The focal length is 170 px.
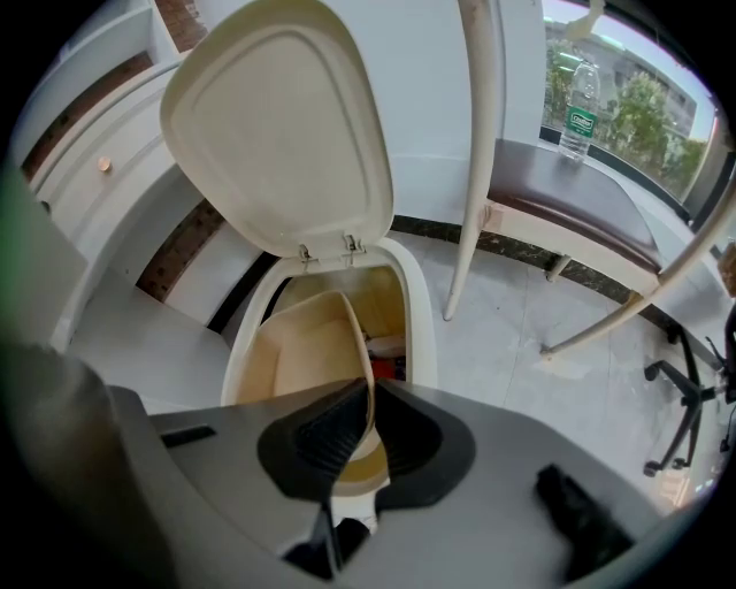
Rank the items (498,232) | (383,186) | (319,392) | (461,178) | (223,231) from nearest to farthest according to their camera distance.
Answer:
1. (319,392)
2. (383,186)
3. (498,232)
4. (461,178)
5. (223,231)

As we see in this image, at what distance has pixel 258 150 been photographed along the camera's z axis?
106 millimetres

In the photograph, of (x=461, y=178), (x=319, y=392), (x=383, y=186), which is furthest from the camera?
(x=461, y=178)

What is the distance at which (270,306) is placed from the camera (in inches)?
8.20

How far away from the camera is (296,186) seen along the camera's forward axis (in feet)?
0.463

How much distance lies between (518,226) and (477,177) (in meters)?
0.087

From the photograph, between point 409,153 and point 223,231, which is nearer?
point 409,153

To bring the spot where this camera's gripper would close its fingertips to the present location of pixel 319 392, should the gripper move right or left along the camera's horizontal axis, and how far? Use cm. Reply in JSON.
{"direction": "left", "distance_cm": 2.1}

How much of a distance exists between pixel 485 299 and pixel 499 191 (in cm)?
44.0

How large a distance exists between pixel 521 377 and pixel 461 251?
44.2 cm

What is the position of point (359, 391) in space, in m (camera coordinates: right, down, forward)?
(-0.006, 0.059, 0.095)

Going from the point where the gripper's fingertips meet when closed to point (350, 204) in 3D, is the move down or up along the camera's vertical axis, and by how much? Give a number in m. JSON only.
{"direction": "up", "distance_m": 0.138}

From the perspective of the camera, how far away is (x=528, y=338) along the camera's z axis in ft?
1.400

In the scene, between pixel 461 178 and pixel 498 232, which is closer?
pixel 498 232

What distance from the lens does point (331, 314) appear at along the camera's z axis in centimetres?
19.0

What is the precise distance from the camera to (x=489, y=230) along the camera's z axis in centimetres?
21.3

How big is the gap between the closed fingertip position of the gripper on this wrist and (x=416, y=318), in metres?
0.072

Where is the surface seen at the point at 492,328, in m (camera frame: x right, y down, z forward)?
(0.388, 0.113, 0.476)

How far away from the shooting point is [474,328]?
493mm

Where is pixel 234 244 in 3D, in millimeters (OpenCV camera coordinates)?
(-673, -239, 714)

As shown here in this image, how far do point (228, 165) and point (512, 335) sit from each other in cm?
71.7

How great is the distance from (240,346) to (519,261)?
0.856 metres

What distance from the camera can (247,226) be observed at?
0.560 ft

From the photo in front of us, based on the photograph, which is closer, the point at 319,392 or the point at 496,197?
the point at 319,392

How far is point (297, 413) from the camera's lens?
0.205ft

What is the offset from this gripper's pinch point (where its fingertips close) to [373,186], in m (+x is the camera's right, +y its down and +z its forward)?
(0.010, -0.144, 0.029)

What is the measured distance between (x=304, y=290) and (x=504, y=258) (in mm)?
727
